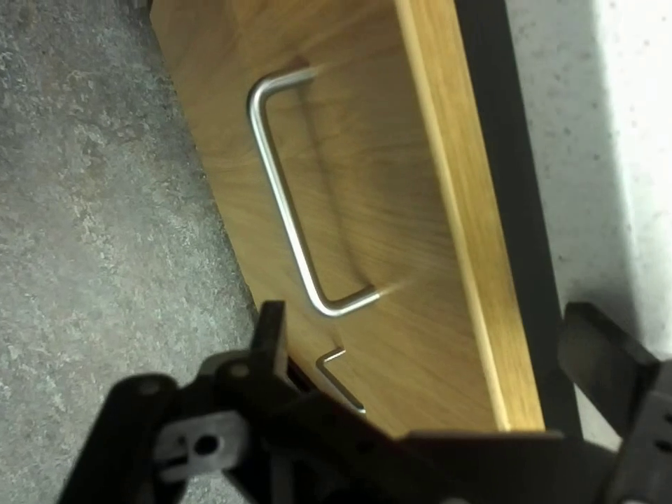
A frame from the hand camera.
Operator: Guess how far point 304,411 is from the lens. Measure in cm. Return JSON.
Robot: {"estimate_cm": 9.4}
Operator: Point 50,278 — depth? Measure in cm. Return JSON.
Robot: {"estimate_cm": 80.0}
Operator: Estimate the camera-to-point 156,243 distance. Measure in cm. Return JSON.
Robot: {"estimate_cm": 85.4}
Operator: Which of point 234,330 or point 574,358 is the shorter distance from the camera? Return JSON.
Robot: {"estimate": "point 574,358"}
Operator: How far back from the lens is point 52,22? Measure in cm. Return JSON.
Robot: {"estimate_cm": 75.1}
